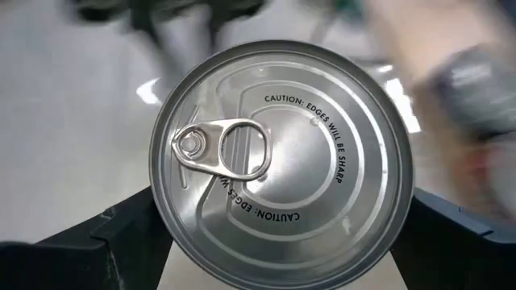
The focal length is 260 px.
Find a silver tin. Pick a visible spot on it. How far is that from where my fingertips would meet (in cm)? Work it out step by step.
Where the fingertips would meet: at (282, 190), depth ≈ 10.9 cm
Silver tin: at (293, 229), depth ≈ 7.6 cm
Ahead = object depth - fingertip depth = 7.6 - 10.9 = -3.3 cm
Right of the fingertips ≈ 0.0 cm
Down from the fingertips ≈ 0.6 cm
Distance = √(ahead² + right² + down²) = √((-3.3)² + 0.0² + 0.6²) = 3.4 cm
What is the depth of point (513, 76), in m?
0.236
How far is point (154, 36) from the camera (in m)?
0.231
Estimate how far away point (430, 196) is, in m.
0.084
